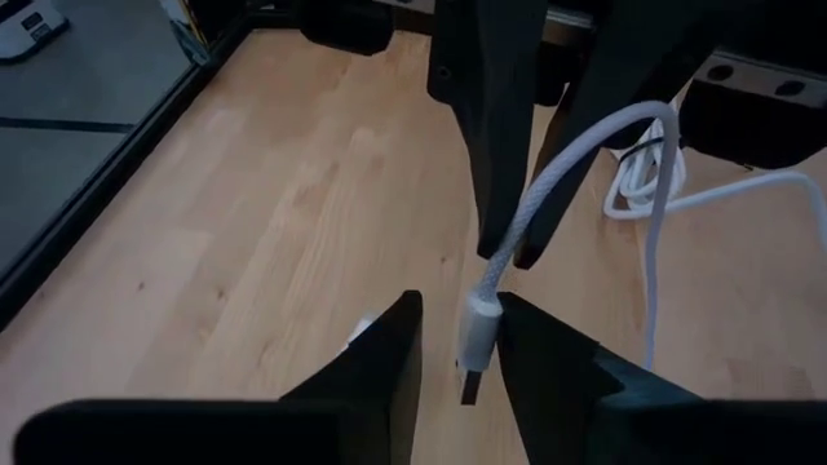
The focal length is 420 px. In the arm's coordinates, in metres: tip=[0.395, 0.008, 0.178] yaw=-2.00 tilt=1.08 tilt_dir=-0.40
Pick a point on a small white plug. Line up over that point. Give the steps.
Small white plug: pixel (477, 332)
Going straight down, the gripper lands: below the image
Error right in the image ≈ 0.005 m
Error up in the image ≈ -0.009 m (as if seen from straight overhead; perspective puts the point's pixel above the landing spot)
Image right, in the arm's axes = (cos(yaw), sin(yaw)) = (cos(-2.00), sin(-2.00)) = (-0.416, -0.909)
Image up, in the arm's axes = (-sin(yaw), cos(yaw)) = (0.909, -0.416)
Move = error right · image right + error up · image up = 0.005 · (-0.416, -0.909) + (-0.009) · (0.909, -0.416) = (-0.010, -0.001) m
Goal = tip + move = (0.395, 0.008) + (-0.010, -0.001) = (0.385, 0.007) m
Length of the move = √((-0.010)² + (-0.001)²) = 0.010 m
Lined up before moving (within 0.02 m)? 0.010 < 0.02, so yes
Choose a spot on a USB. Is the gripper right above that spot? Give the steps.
USB: pixel (543, 194)
Going straight down, the gripper lands: below the image
Error right in the image ≈ 0.020 m
Error up in the image ≈ 0.010 m
Image right, in the arm's axes = (cos(yaw), sin(yaw)) = (cos(-2.00), sin(-2.00)) = (-0.416, -0.909)
Image up, in the arm's axes = (-sin(yaw), cos(yaw)) = (0.909, -0.416)
Move = error right · image right + error up · image up = 0.020 · (-0.416, -0.909) + 0.010 · (0.909, -0.416) = (0.001, -0.022) m
Goal = tip + move = (0.395, 0.008) + (0.001, -0.022) = (0.396, -0.014) m
Length of the move = √(0.001² + (-0.022)²) = 0.022 m
Lined up (within 0.02 m)? 0.022 ≥ 0.02, so no
